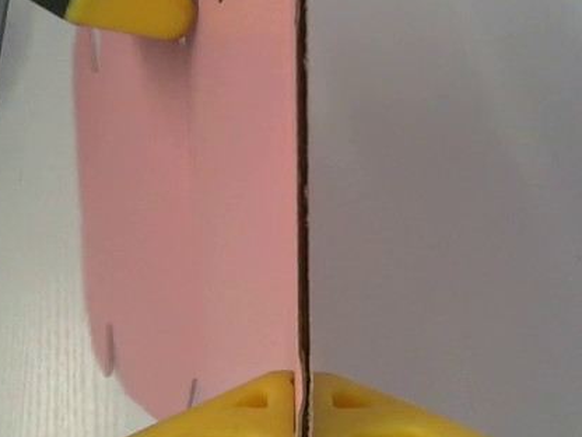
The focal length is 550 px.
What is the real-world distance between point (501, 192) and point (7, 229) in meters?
0.362

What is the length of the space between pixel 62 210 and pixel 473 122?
1.060ft

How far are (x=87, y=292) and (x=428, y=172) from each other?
0.837ft

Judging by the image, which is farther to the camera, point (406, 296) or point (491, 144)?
point (491, 144)

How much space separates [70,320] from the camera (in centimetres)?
36.4

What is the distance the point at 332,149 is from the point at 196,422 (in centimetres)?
36.0

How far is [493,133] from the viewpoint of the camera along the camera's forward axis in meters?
0.420

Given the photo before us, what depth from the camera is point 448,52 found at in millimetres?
467

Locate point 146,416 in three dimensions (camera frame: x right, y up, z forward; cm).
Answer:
(-8.6, -11.7, 32.9)

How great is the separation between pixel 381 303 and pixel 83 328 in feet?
0.639

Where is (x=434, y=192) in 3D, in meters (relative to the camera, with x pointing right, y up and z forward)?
(0.104, 0.019, 0.397)

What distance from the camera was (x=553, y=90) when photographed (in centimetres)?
43.8

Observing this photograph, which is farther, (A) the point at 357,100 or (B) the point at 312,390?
(A) the point at 357,100

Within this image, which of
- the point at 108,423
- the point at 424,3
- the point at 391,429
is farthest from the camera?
the point at 424,3

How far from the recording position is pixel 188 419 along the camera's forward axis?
76 mm

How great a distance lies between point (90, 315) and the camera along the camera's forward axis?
0.361m

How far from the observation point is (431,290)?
1.181 feet

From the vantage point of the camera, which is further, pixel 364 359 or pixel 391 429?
pixel 364 359

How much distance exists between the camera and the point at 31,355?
1.159 feet

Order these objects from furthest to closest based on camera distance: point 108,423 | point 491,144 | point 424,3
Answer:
point 424,3 > point 491,144 > point 108,423

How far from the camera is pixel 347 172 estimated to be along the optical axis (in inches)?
16.15

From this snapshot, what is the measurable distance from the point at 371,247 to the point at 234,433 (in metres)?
0.312

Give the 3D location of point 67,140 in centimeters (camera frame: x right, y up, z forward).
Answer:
(-18.2, 6.3, 44.2)
